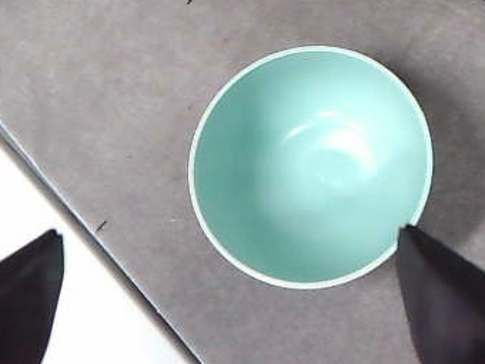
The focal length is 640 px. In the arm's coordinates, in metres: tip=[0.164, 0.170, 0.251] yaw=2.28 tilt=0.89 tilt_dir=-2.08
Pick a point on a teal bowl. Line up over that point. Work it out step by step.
Teal bowl: pixel (310, 163)
Spot straight below the gripper: (411, 342)
Gap right in the image ≈ -0.043 m
Gap up in the image ≈ 0.094 m
Image right, in the arm's axes = (cos(yaw), sin(yaw)) = (cos(2.28), sin(2.28)) = (-0.651, 0.759)
Image up, in the arm's axes = (-sin(yaw), cos(yaw)) = (-0.759, -0.651)
Move = gap right * image right + gap up * image up = -0.043 * (-0.651, 0.759) + 0.094 * (-0.759, -0.651) = (-0.043, -0.094) m
Target = tip + move = (0.164, 0.170) + (-0.043, -0.094) = (0.121, 0.076) m
Distance to move = sqrt((-0.043)^2 + (-0.094)^2) = 0.103 m
Lined up already (within 0.02 m)? 0.103 >= 0.02, so no
